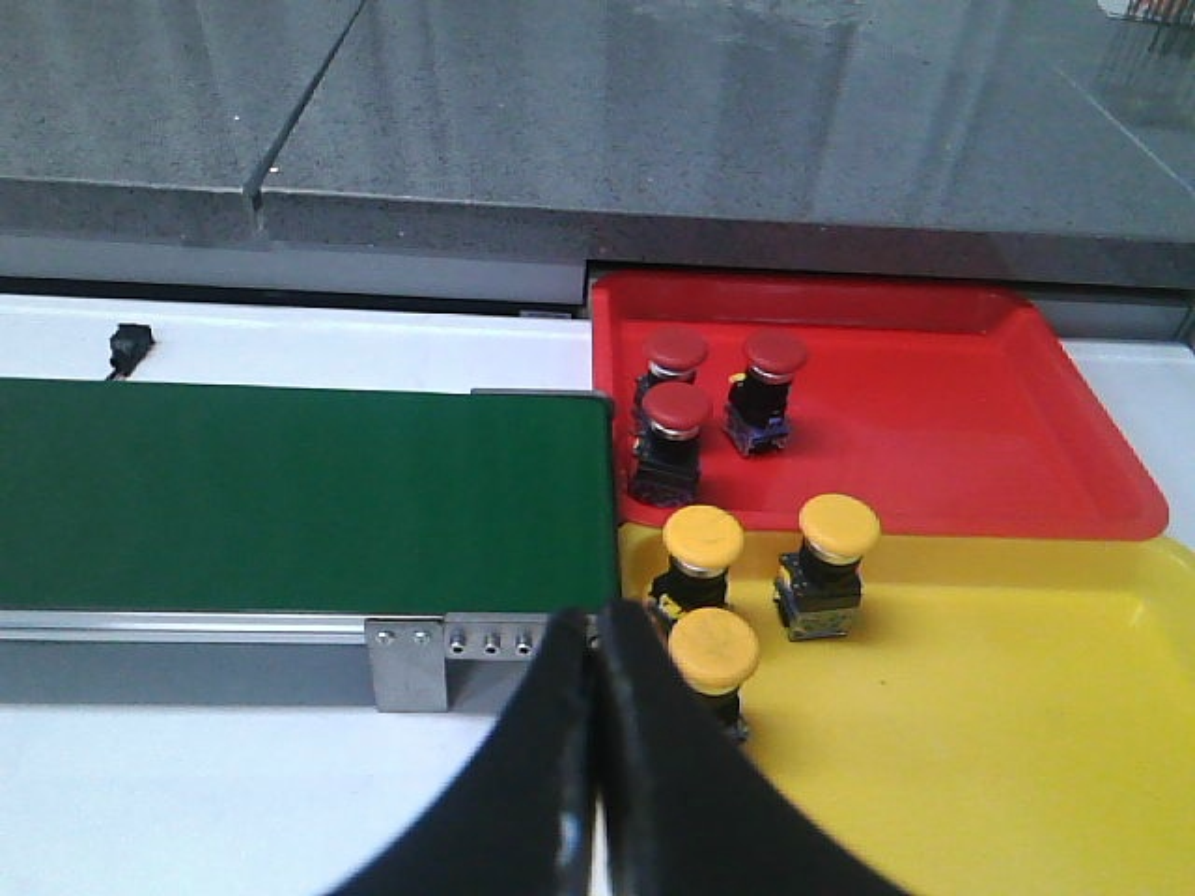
From this photo, how wide is the red button located at <674, 406>? [mm] Roughly is fine.

approx. 36mm

depth from camera for the red tray located at <940, 406>
[mm] Roughly is fine.

approx. 625mm

